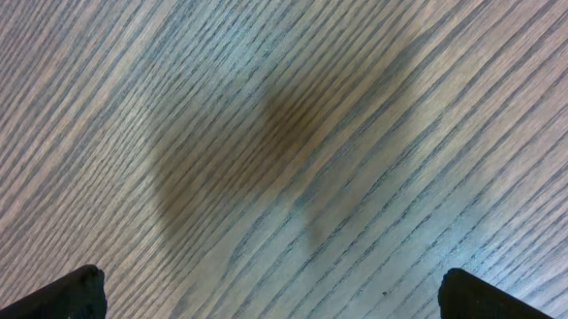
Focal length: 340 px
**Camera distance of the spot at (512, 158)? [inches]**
From the viewpoint of this photo, the spot at (512, 158) is 5.9 in away.

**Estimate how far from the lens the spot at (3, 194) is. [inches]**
Relative to the camera, the spot at (3, 194) sits at a depth of 6.3 in.

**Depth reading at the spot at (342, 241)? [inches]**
From the look of it, the spot at (342, 241) is 6.3 in from the camera.

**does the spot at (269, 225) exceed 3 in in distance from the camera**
Yes

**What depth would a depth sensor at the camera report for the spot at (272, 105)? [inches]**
The camera is separated from the spot at (272, 105) by 5.8 in.

